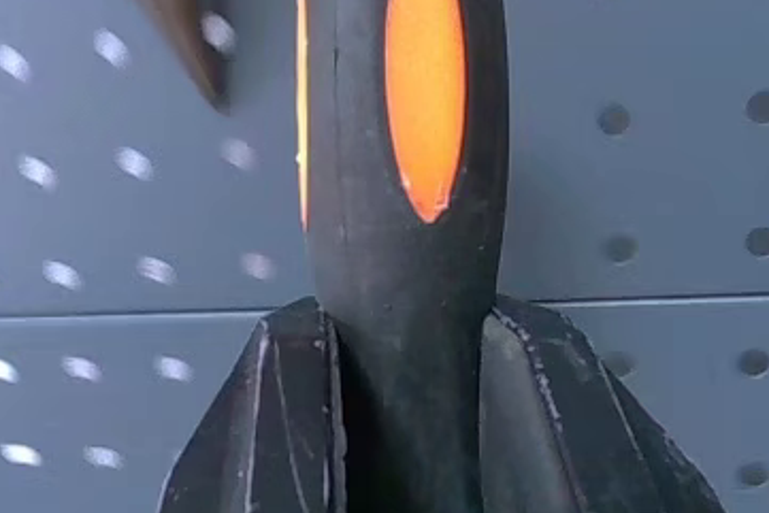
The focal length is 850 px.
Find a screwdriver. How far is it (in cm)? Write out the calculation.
Pixel: (407, 164)
Edges: (312, 260), (497, 260)
Size in the image = 497 - 312 = 185 px
True size ≈ 2.0 cm
Depth = focal length · true size / size in the image = 850 · 2.0 / 185 = 9.2 cm
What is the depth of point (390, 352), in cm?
8.7
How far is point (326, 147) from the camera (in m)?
0.09
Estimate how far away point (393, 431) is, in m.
0.09
